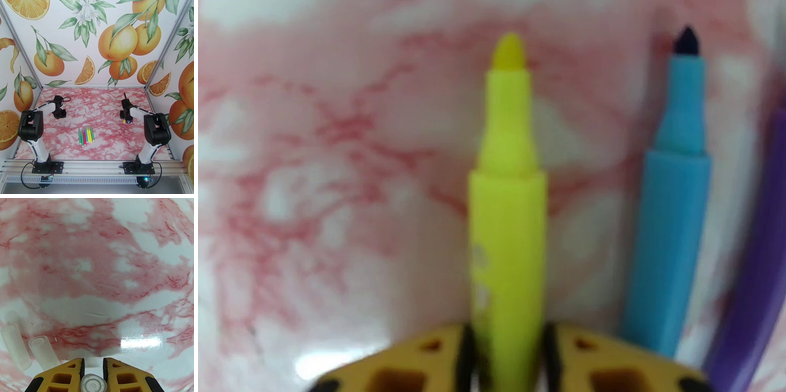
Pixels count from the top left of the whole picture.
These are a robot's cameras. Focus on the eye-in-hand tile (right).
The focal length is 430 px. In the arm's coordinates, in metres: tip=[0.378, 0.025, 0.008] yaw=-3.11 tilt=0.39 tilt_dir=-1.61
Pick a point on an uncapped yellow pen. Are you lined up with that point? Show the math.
Uncapped yellow pen: pixel (506, 189)
Spot straight below the gripper: (522, 347)
Offset right in the picture: about -0.003 m
Offset up in the picture: about 0.040 m
Picture right, in the arm's axes = (cos(yaw), sin(yaw)) = (cos(-3.11), sin(-3.11)) = (-1.000, -0.032)
Picture up, in the arm's axes = (-sin(yaw), cos(yaw)) = (0.032, -1.000)
Move = offset right * picture right + offset up * picture up = -0.003 * (-1.000, -0.032) + 0.040 * (0.032, -1.000) = (0.004, -0.040) m
Target = tip + move = (0.378, 0.025) + (0.004, -0.040) = (0.382, -0.015) m
Length of the move = sqrt(0.004^2 + (-0.040)^2) = 0.040 m
Lined up (within 0.02 m)? 0.040 >= 0.02, so no
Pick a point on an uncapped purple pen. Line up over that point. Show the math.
Uncapped purple pen: pixel (777, 220)
Spot straight below the gripper: (522, 347)
Offset right in the picture: about 0.060 m
Offset up in the picture: about 0.029 m
Picture right, in the arm's axes = (cos(yaw), sin(yaw)) = (cos(-3.11), sin(-3.11)) = (-1.000, -0.032)
Picture up, in the arm's axes = (-sin(yaw), cos(yaw)) = (0.032, -1.000)
Move = offset right * picture right + offset up * picture up = 0.060 * (-1.000, -0.032) + 0.029 * (0.032, -1.000) = (-0.059, -0.031) m
Target = tip + move = (0.378, 0.025) + (-0.059, -0.031) = (0.319, -0.006) m
Length of the move = sqrt((-0.059)^2 + (-0.031)^2) = 0.067 m
Lined up to begin with (within 0.02 m)? 0.067 >= 0.02, so no
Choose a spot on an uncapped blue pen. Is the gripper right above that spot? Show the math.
Uncapped blue pen: pixel (670, 220)
Spot straight below the gripper: (522, 347)
Offset right in the picture: about 0.030 m
Offset up in the picture: about 0.033 m
Picture right, in the arm's axes = (cos(yaw), sin(yaw)) = (cos(-3.11), sin(-3.11)) = (-1.000, -0.032)
Picture up, in the arm's axes = (-sin(yaw), cos(yaw)) = (0.032, -1.000)
Move = offset right * picture right + offset up * picture up = 0.030 * (-1.000, -0.032) + 0.033 * (0.032, -1.000) = (-0.029, -0.034) m
Target = tip + move = (0.378, 0.025) + (-0.029, -0.034) = (0.349, -0.009) m
Length of the move = sqrt((-0.029)^2 + (-0.034)^2) = 0.045 m
Lined up (within 0.02 m)? 0.045 >= 0.02, so no
